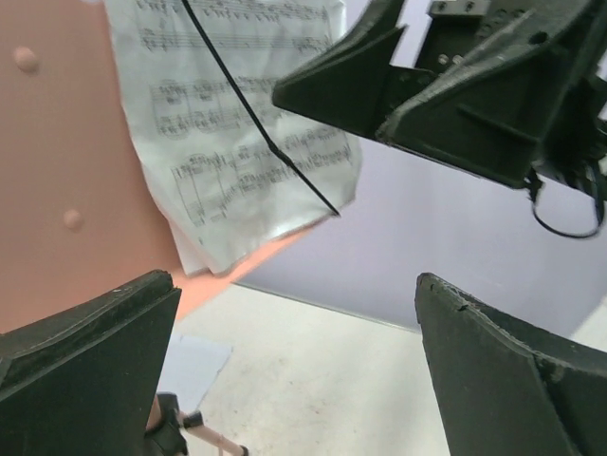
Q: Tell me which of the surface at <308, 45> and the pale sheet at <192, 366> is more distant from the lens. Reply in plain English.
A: The pale sheet at <192, 366>, it's more distant.
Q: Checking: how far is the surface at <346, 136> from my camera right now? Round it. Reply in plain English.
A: Its depth is about 0.34 m.
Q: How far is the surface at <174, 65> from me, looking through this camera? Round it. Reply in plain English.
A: It's about 0.21 m away.
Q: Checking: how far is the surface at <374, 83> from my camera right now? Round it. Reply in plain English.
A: Roughly 0.26 m.
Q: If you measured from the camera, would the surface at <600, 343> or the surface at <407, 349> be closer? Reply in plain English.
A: It looks like the surface at <600, 343> is nearer.
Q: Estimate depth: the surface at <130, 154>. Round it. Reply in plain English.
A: 0.20 m from the camera.
